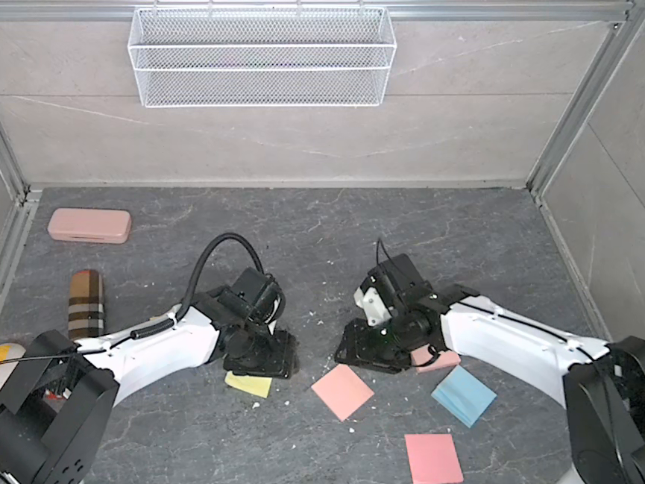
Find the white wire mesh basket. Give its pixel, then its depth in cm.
(299, 63), 90.2 cm
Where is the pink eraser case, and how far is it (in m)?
(110, 226), 1.132 m
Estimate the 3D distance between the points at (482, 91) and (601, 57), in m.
0.208
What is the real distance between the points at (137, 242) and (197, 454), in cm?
45.7
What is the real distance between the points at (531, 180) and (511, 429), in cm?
62.4
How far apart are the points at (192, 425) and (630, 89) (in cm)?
97.6
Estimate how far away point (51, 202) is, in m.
1.211
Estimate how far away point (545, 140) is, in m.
1.184
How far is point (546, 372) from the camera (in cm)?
52.4
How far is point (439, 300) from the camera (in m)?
0.675
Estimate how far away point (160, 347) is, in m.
0.565
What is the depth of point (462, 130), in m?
1.155
